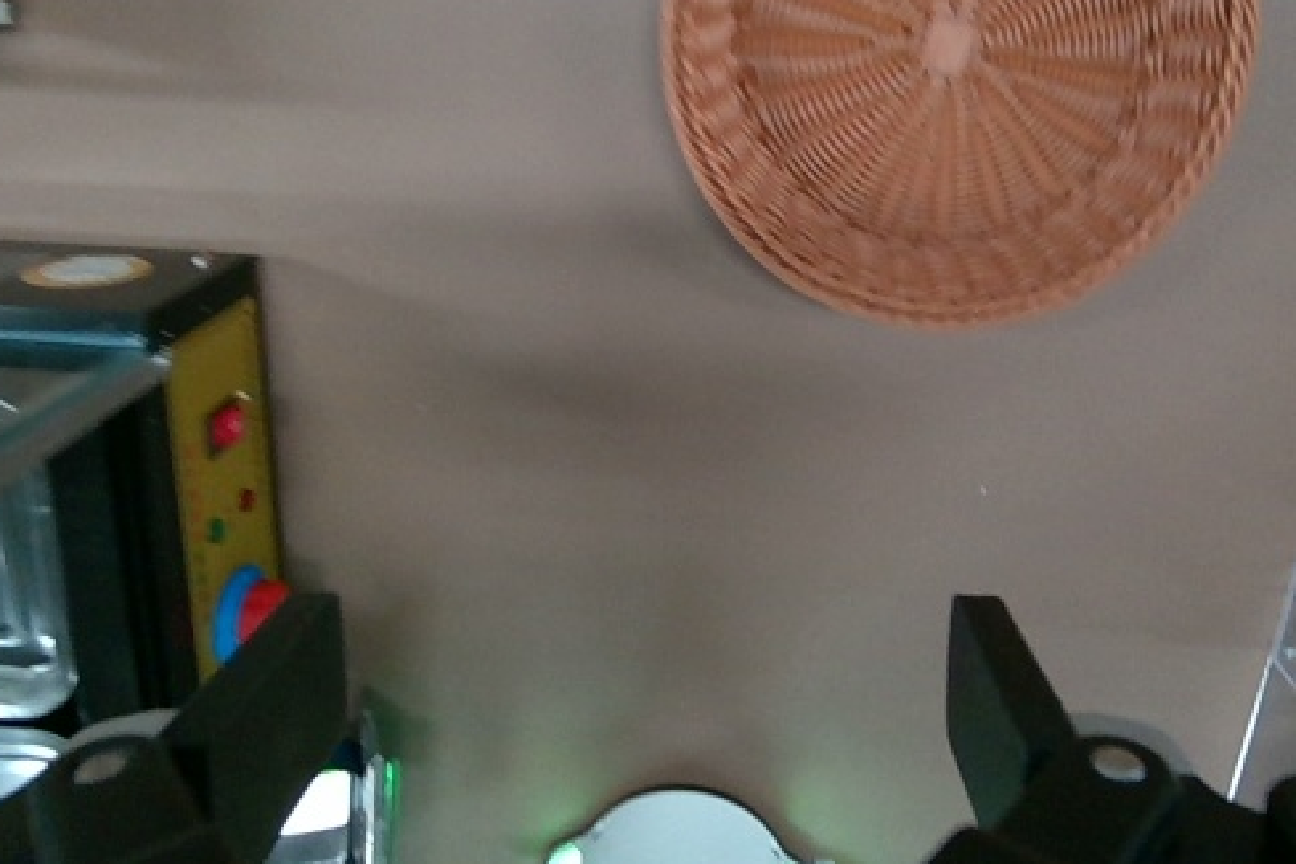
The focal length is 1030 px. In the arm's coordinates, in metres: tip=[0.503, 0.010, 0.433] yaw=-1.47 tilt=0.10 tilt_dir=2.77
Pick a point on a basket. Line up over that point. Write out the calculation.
Basket: pixel (960, 19)
Where the gripper would land: (738, 192)
Offset right in the image: about 0.117 m
Offset up in the image: about 0.087 m
Image right, in the arm's axes = (cos(yaw), sin(yaw)) = (cos(-1.47), sin(-1.47)) = (0.101, -0.995)
Image up, in the arm's axes = (-sin(yaw), cos(yaw)) = (0.995, 0.101)
Move = offset right * image right + offset up * image up = 0.117 * (0.101, -0.995) + 0.087 * (0.995, 0.101) = (0.098, -0.108) m
Target = tip + move = (0.503, 0.010) + (0.098, -0.108) = (0.601, -0.098) m
Distance to move = sqrt(0.098^2 + (-0.108)^2) = 0.146 m
Lined up before moving (within 0.02 m)? 0.146 >= 0.02, so no
